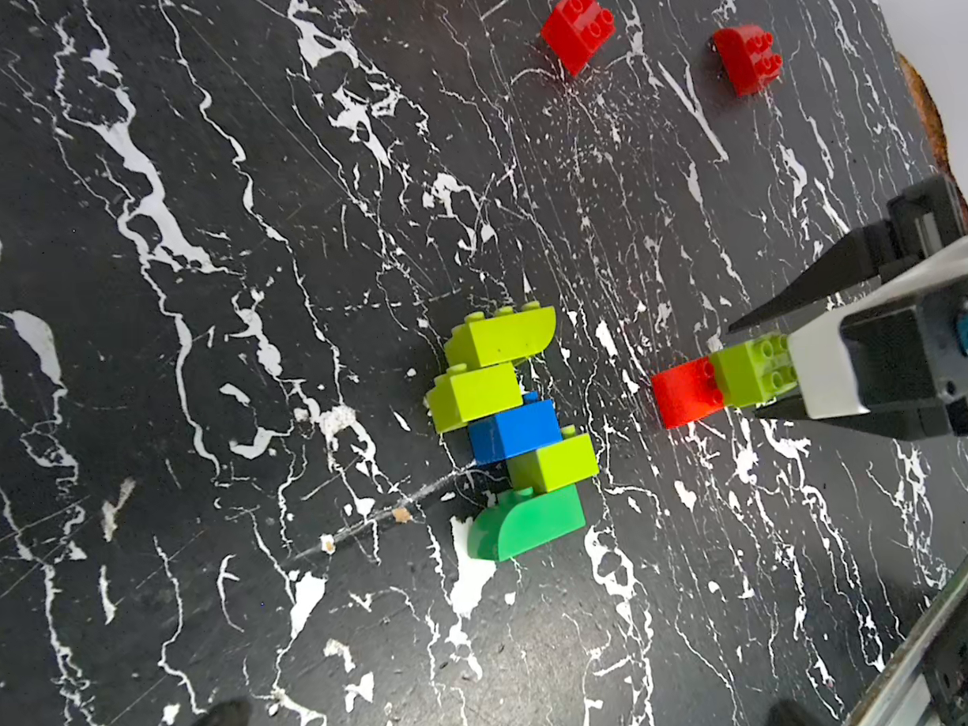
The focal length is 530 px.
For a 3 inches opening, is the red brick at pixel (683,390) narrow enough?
yes
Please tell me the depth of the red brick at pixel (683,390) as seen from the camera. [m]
0.303 metres
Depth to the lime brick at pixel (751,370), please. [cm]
27.6 centimetres
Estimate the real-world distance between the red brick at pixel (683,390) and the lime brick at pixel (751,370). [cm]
3.9 centimetres
